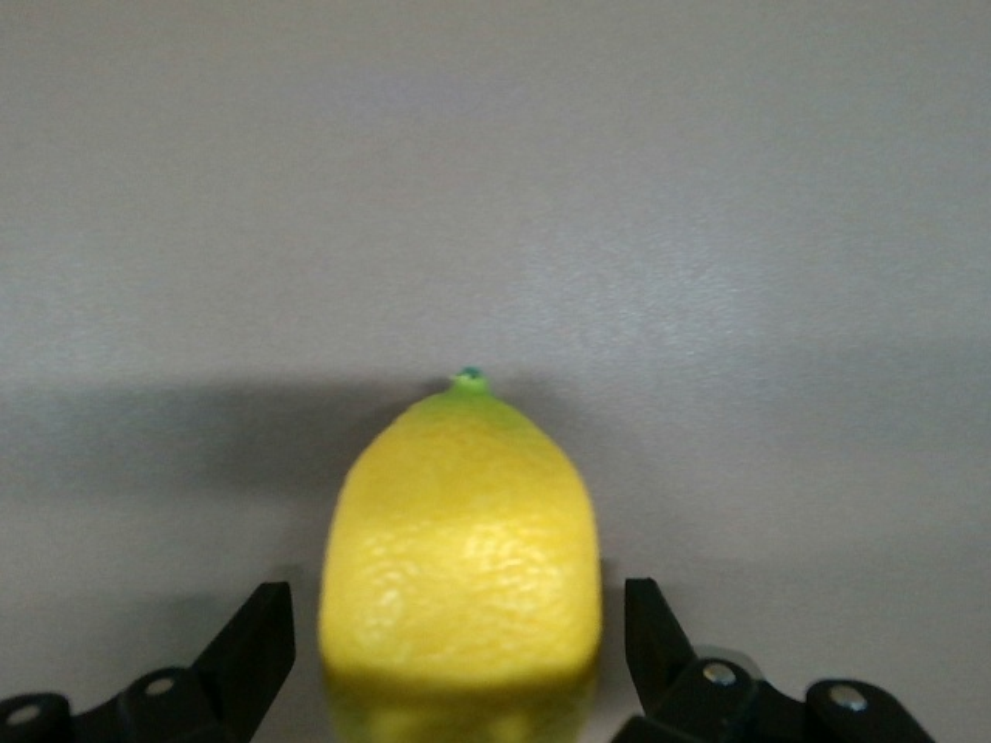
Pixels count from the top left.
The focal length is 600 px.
lateral gap to the lemon: Right: 0.004m.
the lemon z-depth: 0.105m.
